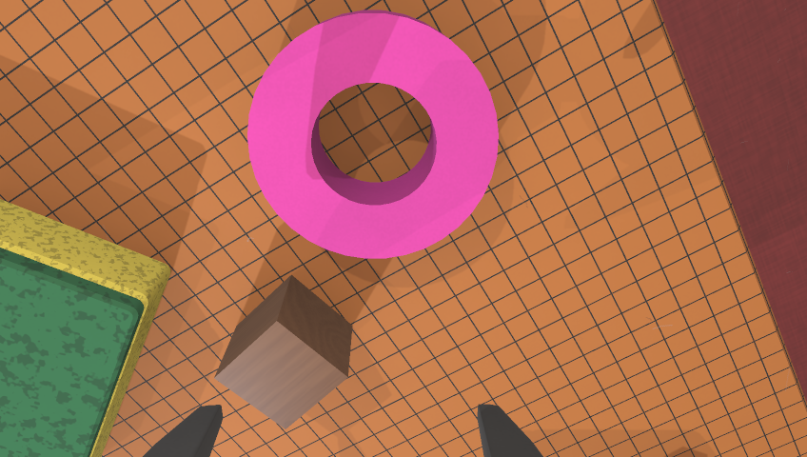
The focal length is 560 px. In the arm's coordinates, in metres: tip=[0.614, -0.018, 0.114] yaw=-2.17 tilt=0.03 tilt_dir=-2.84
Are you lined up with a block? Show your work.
Block: at (287, 353)
Going straight down, the gripper lands at: (358, 295)
Error right in the image ≈ -0.019 m
Error up in the image ≈ -0.002 m
Image right, in the arm's axes = (cos(yaw), sin(yaw)) = (cos(-2.17), sin(-2.17)) = (-0.564, -0.826)
Image up, in the arm's axes = (-sin(yaw), cos(yaw)) = (0.826, -0.564)
Move = error right × image right + error up × image up = -0.019 × (-0.564, -0.826) + (-0.002) × (0.826, -0.564) = (0.009, 0.017) m
Goal = tip + move = (0.614, -0.018) + (0.009, 0.017) = (0.623, -0.001) m
Distance to move = √(0.009² + 0.017²) = 0.019 m
Lined up (within 0.02 m)? 0.019 < 0.02, so yes
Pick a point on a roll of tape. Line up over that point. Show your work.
Roll of tape: at (344, 198)
Going straight down, the gripper lands at: (358, 295)
Error right in the image ≈ -0.002 m
Error up in the image ≈ 0.041 m
Image right, in the arm's axes = (cos(yaw), sin(yaw)) = (cos(-2.17), sin(-2.17)) = (-0.564, -0.826)
Image up, in the arm's axes = (-sin(yaw), cos(yaw)) = (0.826, -0.564)
Move = error right × image right + error up × image up = -0.002 × (-0.564, -0.826) + 0.041 × (0.826, -0.564) = (0.035, -0.021) m
Goal = tip + move = (0.614, -0.018) + (0.035, -0.021) = (0.649, -0.039) m
Distance to move = √(0.035² + (-0.021)²) = 0.041 m
Lined up already (within 0.02 m)? 0.041 ≥ 0.02, so no
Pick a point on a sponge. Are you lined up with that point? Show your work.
Sponge: at (68, 333)
Going straight down, the gripper lands at: (358, 295)
Error right in the image ≈ -0.077 m
Error up in the image ≈ 0.005 m (measured in the arm's xy plane; from this camera angle, the point appears below the landing spot)
Image right, in the arm's axes = (cos(yaw), sin(yaw)) = (cos(-2.17), sin(-2.17)) = (-0.564, -0.826)
Image up, in the arm's axes = (-sin(yaw), cos(yaw)) = (0.826, -0.564)
Move = error right × image right + error up × image up = -0.077 × (-0.564, -0.826) + 0.005 × (0.826, -0.564) = (0.048, 0.061) m
Goal = tip + move = (0.614, -0.018) + (0.048, 0.061) = (0.662, 0.043) m
Distance to move = √(0.048² + 0.061²) = 0.078 m
Lined up (within 0.02 m)? 0.078 ≥ 0.02, so no
